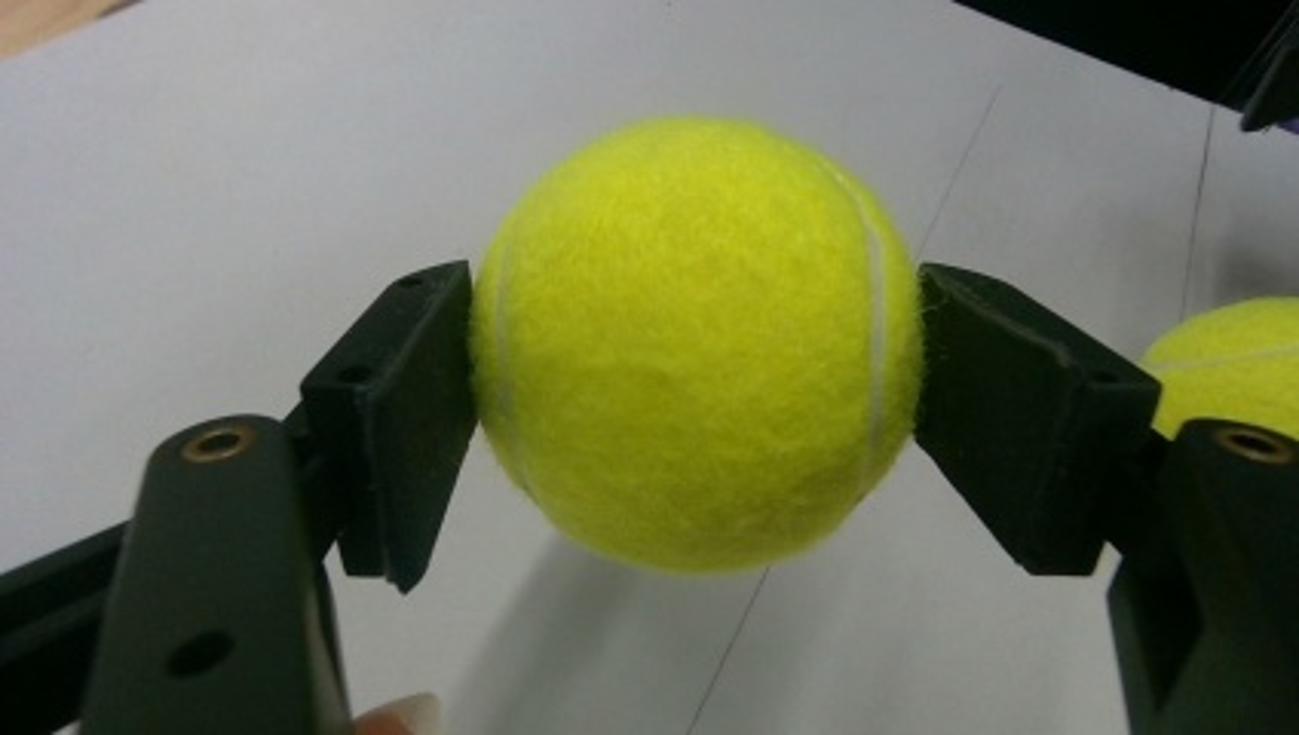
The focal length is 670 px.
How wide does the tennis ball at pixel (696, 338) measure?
It measures about 6.3 centimeters.
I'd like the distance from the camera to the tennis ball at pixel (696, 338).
7.9 centimeters from the camera.
